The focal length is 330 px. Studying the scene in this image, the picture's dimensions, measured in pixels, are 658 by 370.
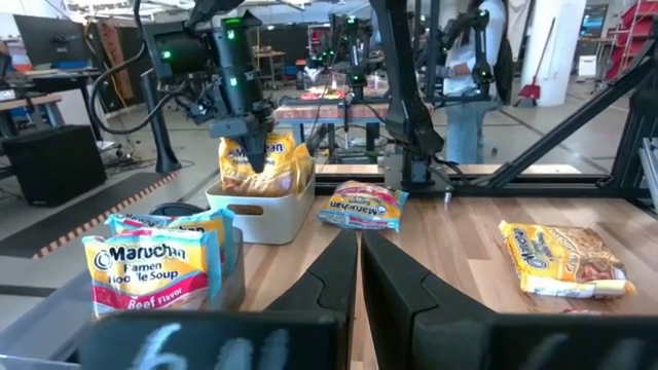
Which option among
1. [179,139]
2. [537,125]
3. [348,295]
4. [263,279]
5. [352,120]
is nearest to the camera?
[348,295]

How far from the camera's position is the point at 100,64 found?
4007mm

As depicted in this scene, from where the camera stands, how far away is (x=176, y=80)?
42.9 centimetres

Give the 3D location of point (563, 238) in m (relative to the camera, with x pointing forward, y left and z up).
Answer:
(0.422, -0.298, -0.065)

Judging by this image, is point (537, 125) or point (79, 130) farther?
point (537, 125)

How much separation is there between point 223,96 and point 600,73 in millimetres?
6472

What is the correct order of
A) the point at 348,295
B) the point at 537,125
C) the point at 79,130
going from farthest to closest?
the point at 537,125
the point at 79,130
the point at 348,295

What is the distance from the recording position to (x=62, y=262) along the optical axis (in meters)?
2.011

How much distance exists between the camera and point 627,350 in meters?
0.036

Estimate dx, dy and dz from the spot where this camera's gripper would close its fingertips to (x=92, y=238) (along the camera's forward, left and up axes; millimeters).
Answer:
(220, 249, -32)

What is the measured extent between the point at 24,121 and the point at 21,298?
2527mm

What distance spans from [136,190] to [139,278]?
10.209ft

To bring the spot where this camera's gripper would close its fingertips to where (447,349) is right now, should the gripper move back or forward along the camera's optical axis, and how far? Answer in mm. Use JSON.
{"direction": "back", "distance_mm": 62}

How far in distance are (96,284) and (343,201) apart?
34.6 cm

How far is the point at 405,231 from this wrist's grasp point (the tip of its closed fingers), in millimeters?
436

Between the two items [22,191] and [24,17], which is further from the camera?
[24,17]

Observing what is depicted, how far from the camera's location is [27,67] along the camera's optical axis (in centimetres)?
343.5

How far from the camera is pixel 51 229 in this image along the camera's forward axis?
2.385 m

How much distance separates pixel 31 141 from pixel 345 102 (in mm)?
2575

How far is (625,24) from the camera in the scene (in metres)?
4.592

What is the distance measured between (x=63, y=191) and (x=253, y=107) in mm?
3178

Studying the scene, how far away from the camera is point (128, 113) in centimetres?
494.3

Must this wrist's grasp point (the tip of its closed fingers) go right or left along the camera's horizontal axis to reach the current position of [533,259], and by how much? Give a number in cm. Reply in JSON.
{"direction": "right", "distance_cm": 23.2}

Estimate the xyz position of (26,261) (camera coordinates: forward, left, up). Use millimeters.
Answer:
(2035, 1883, -455)

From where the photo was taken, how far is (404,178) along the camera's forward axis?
649 mm

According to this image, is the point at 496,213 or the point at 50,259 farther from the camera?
the point at 50,259

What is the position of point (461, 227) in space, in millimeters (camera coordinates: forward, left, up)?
(530, -207, -63)
